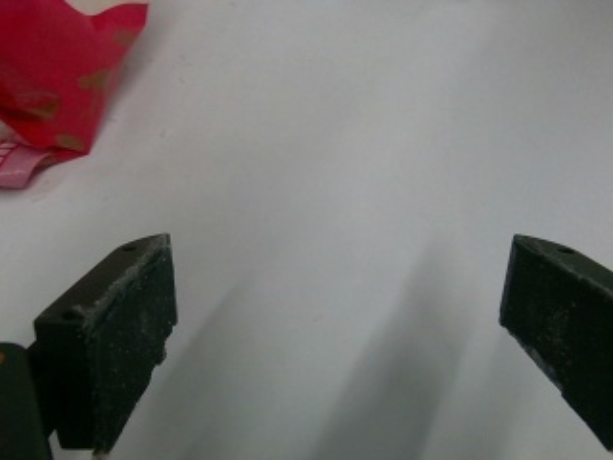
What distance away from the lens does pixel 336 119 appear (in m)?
0.163

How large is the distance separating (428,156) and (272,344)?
0.093 metres

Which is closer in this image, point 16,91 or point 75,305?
point 75,305

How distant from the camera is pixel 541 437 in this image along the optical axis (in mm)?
110

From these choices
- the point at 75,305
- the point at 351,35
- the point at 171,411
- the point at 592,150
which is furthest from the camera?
the point at 351,35

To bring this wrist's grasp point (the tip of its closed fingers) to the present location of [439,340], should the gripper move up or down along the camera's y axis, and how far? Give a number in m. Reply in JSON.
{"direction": "down", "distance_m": 0.024}

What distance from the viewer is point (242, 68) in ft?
0.564

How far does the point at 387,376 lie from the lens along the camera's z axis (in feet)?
0.370

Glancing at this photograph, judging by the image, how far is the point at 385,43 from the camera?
0.633 feet

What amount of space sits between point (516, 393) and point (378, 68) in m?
0.137

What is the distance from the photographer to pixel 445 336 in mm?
121

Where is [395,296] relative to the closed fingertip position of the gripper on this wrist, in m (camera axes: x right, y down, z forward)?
(0.018, 0.012, 0.012)

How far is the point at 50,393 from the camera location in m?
0.063

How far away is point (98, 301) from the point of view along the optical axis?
0.215 ft

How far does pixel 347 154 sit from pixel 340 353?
74 mm

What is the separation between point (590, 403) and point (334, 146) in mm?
111

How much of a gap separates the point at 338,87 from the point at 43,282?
128 mm

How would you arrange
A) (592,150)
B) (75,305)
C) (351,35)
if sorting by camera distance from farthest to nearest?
(351,35), (592,150), (75,305)

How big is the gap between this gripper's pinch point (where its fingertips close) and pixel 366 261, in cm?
2.0

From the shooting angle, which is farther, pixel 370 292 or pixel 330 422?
pixel 370 292

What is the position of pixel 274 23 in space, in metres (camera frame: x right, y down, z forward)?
(-0.015, -0.095, 0.192)

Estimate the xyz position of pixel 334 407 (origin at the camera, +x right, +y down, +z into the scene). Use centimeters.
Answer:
(0.7, 4.6, 10.7)

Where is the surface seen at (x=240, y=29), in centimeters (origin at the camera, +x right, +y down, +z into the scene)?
(-3.0, -9.0, 18.7)

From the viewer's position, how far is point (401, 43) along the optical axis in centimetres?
19.4

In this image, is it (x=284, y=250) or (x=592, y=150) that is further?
(x=592, y=150)

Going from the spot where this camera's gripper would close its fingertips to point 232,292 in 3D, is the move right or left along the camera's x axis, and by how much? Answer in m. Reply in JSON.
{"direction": "left", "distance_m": 0.030}

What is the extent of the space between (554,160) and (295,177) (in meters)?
0.105
